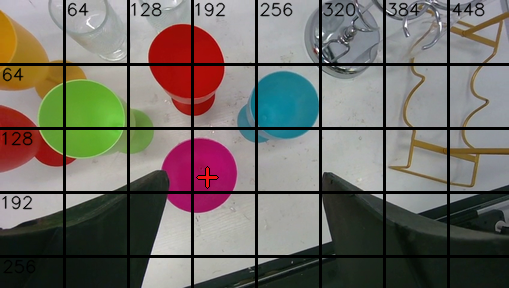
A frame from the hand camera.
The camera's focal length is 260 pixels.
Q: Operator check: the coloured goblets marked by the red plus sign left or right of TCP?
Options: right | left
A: left
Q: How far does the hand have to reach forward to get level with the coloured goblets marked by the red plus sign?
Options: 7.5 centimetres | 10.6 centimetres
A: 7.5 centimetres
